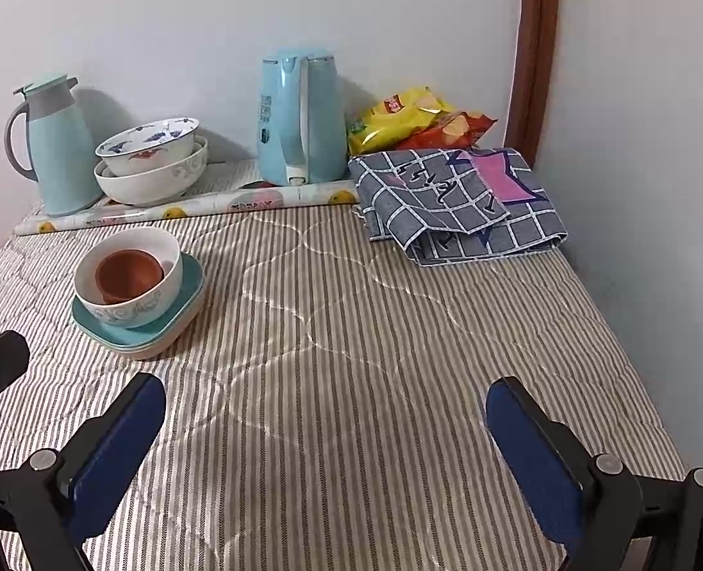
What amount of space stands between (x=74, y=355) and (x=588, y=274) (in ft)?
2.457

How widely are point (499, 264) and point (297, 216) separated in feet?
0.913

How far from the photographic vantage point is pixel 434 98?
0.565m

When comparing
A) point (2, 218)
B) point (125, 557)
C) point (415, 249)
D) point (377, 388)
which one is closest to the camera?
point (125, 557)

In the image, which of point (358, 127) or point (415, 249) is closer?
point (415, 249)

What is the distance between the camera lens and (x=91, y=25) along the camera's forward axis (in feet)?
1.493

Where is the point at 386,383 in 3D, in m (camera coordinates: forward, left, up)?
(0.346, -0.032, -0.088)

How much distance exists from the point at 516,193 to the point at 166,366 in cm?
48.6

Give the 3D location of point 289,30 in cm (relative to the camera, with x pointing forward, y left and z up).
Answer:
(54.4, 9.7, 41.9)

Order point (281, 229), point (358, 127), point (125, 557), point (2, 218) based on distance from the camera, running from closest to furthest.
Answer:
point (125, 557), point (281, 229), point (358, 127), point (2, 218)

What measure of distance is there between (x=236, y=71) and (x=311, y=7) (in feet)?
0.551

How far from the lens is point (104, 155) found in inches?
18.50

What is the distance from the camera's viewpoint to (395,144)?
1.965 ft

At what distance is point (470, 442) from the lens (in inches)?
11.87

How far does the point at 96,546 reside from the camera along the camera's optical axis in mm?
211

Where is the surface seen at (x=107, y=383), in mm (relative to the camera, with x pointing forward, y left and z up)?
(327, 238, -101)

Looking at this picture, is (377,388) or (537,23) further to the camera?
(537,23)

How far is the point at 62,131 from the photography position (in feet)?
1.542

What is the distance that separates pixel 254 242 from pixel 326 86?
0.244 metres

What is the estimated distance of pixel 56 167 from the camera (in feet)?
1.609

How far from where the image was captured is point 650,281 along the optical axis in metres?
0.434

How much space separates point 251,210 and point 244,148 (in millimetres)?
199

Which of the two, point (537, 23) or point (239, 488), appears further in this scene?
point (537, 23)
